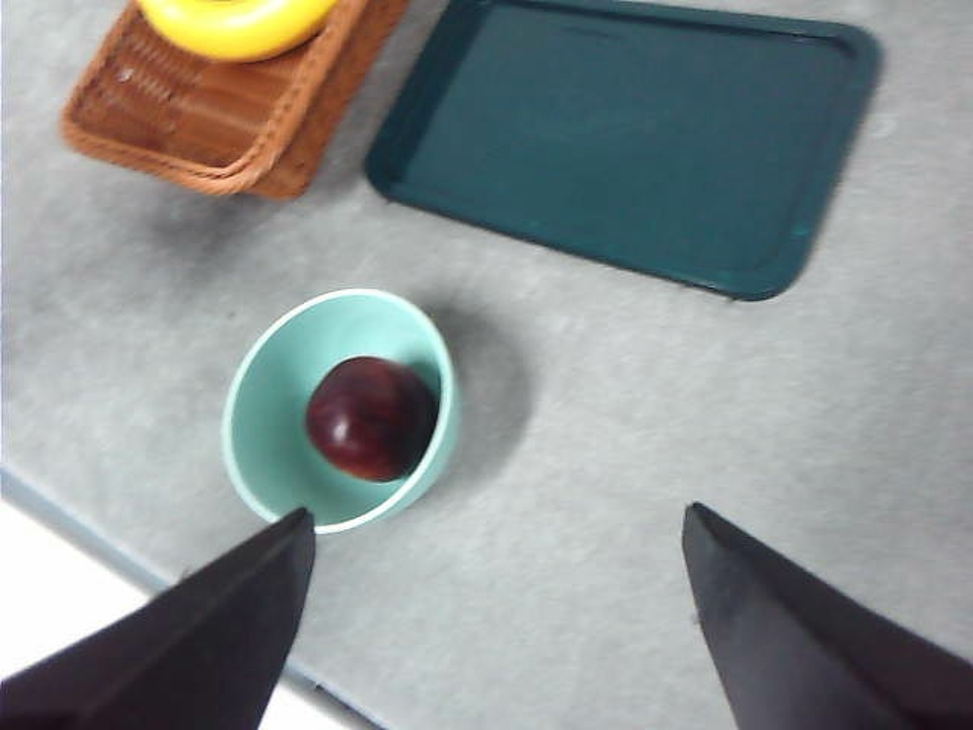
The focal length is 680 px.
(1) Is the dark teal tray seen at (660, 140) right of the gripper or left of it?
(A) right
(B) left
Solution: A
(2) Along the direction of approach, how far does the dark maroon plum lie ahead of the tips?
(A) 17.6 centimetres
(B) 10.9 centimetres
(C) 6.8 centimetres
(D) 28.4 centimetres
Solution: A
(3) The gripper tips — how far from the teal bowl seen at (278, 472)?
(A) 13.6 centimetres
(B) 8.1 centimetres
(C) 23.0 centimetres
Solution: C
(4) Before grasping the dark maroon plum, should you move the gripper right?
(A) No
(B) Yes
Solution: A
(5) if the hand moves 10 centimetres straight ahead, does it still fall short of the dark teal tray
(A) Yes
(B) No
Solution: A
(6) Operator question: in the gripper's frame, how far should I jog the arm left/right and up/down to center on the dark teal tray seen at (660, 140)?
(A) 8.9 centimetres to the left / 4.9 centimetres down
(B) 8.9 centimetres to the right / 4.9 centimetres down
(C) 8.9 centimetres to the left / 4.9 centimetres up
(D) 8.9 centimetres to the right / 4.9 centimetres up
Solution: D
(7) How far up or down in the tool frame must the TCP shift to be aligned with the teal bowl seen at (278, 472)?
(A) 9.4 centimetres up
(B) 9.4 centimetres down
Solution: B
